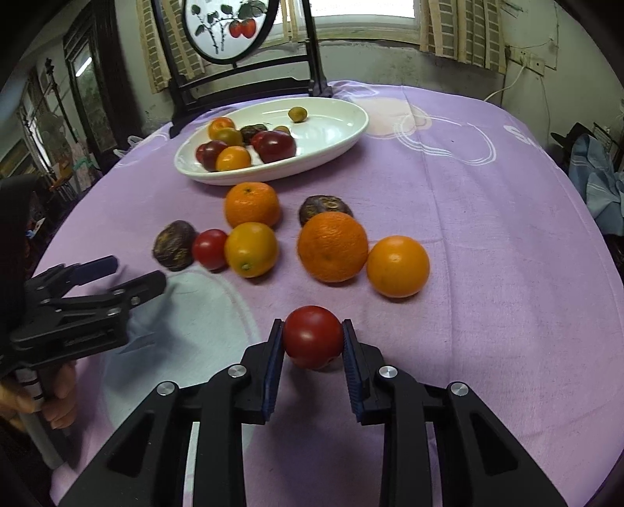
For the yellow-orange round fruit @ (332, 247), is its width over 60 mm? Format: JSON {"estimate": false}
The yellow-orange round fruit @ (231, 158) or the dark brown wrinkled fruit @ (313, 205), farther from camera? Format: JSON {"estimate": "yellow-orange round fruit"}
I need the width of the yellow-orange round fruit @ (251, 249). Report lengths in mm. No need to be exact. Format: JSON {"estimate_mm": 36}
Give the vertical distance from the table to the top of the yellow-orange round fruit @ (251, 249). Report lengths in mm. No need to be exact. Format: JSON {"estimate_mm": 31}
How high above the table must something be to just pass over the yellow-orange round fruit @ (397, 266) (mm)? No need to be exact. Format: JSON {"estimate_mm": 31}
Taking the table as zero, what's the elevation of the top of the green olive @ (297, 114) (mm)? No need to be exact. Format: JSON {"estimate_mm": 24}
